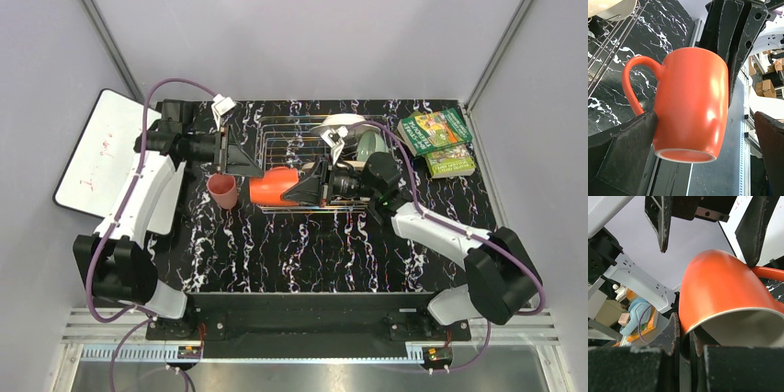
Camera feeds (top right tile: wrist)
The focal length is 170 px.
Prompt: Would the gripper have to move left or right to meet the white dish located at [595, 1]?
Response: left

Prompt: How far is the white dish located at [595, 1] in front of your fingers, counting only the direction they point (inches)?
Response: 5.6 in

